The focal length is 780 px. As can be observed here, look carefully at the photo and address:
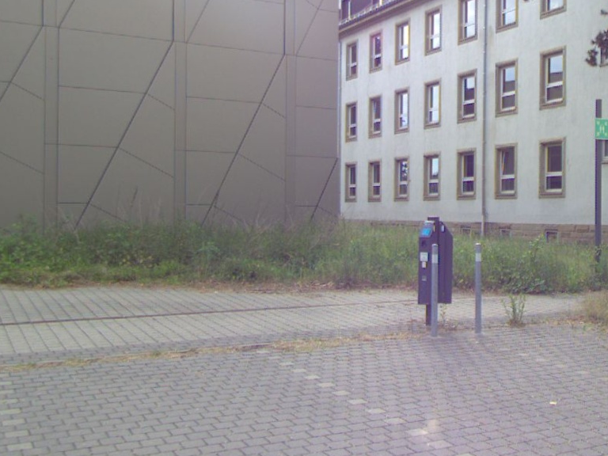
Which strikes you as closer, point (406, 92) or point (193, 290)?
point (193, 290)

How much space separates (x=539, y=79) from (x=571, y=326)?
73.6 feet

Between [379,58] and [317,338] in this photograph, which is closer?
[317,338]

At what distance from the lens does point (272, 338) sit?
8.96 metres

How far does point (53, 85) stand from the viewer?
17.6 m

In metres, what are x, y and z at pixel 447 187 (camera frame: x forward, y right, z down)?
(36.30, 6.86, -1.83)

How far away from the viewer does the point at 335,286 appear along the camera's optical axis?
13298mm

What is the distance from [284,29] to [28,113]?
20.4ft

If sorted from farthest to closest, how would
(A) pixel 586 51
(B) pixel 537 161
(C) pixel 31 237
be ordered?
(B) pixel 537 161 > (A) pixel 586 51 > (C) pixel 31 237

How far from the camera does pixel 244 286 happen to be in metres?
13.1

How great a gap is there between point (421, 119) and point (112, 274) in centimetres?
2624

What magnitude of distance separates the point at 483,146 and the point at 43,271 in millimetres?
23685

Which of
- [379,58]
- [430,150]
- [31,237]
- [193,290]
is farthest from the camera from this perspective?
[379,58]

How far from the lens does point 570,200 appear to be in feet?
93.8

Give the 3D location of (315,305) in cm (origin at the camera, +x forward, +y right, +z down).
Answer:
(1134, 20, 107)

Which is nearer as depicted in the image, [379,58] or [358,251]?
[358,251]

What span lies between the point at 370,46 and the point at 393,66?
11.2 feet

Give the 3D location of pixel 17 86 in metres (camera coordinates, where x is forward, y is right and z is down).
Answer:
(17.30, -5.88, -2.85)

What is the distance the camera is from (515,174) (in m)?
31.5

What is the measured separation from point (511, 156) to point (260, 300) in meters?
22.4

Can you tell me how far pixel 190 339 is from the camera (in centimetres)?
890

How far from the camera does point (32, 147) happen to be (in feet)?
57.4

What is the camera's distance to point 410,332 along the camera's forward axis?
932 cm
